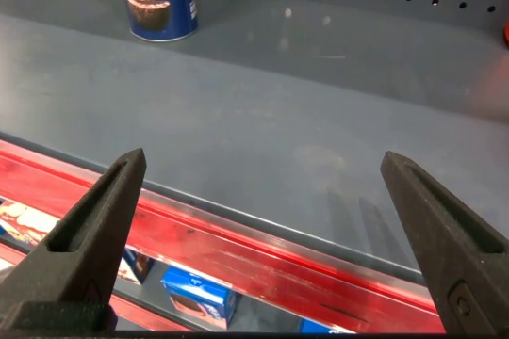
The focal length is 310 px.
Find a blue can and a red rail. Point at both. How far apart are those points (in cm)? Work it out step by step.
Blue can: at (162, 18), depth ≈ 25.5 cm
Red rail: at (354, 299), depth ≈ 15.2 cm
Difference across the image ≈ 22.6 cm
Depth difference = 25.5 - 15.2 = 10.3 cm
Distance = sqrt(difference across the image^2 + depth difference^2) = sqrt(22.6^2 + 10.3^2) = 24.8 cm
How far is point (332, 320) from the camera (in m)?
0.165
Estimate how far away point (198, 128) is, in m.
0.201
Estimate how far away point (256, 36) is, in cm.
27.3
